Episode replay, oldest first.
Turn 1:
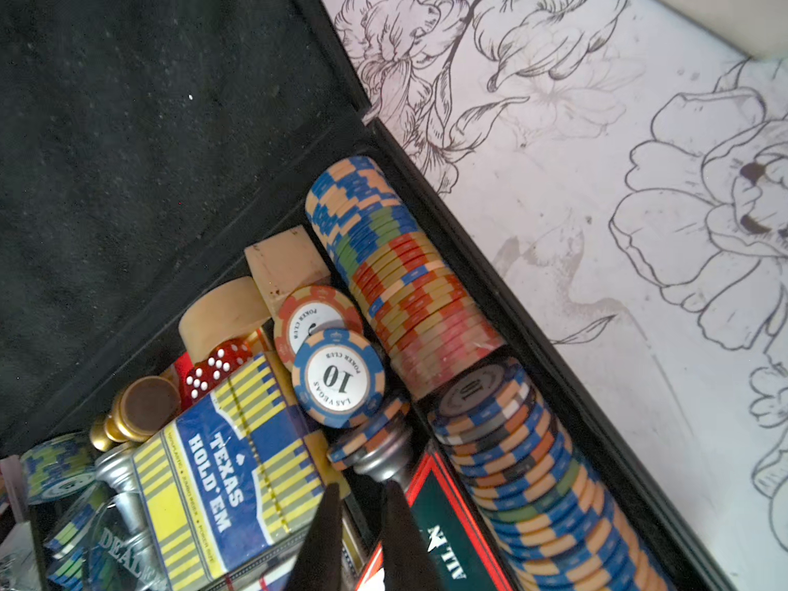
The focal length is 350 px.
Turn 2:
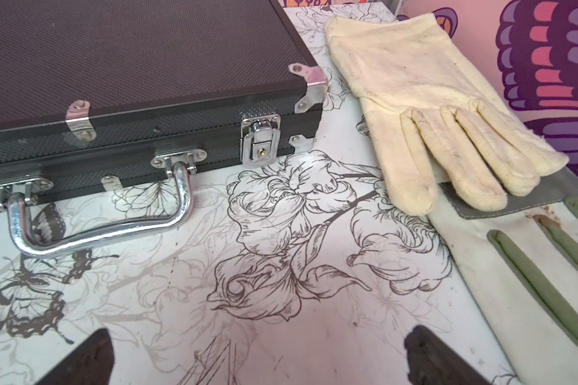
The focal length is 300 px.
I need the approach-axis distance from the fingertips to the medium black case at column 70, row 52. 0.152 m.
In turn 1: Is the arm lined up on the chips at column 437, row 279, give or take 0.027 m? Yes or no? No.
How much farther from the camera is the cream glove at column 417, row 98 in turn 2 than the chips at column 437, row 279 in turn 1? 0.120 m.
